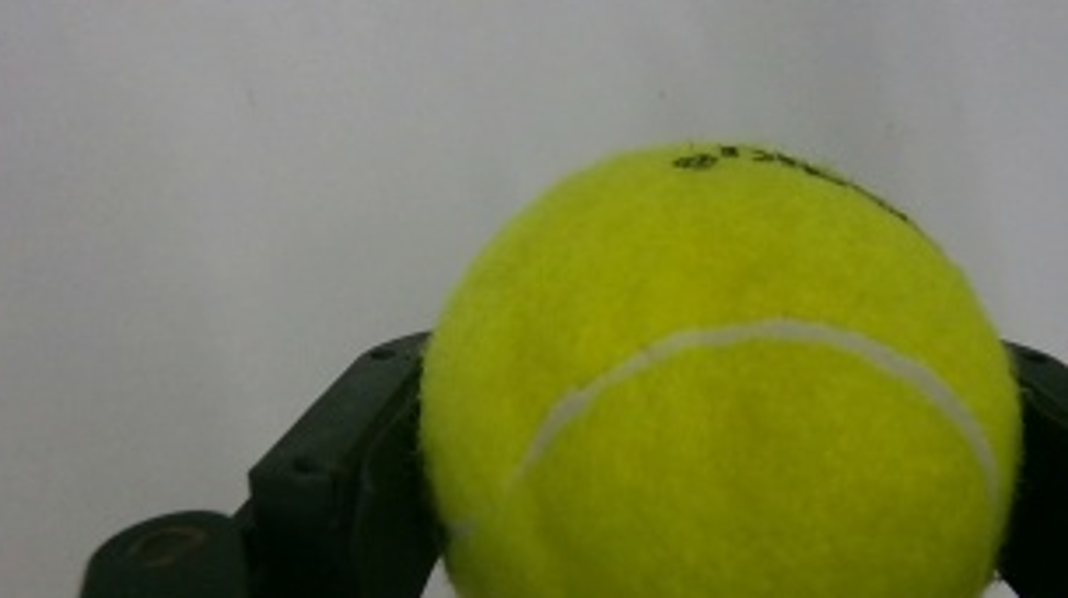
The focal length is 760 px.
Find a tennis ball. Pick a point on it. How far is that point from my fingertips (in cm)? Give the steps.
Where the fingertips would meet: at (696, 382), depth ~ 11.2 cm
Tennis ball: at (723, 396), depth ~ 6.3 cm
Ahead = object depth - fingertip depth = 6.3 - 11.2 = -4.9 cm
Right of the fingertips ~ -0.2 cm
Down from the fingertips ~ -0.2 cm
Straight-line distance = sqrt(ahead**2 + right**2 + down**2) = sqrt((-4.9)**2 + (-0.2)**2 + (-0.2)**2) = 4.9 cm
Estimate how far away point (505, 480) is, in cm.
6.8
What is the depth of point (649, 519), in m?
0.064
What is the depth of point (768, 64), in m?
0.198
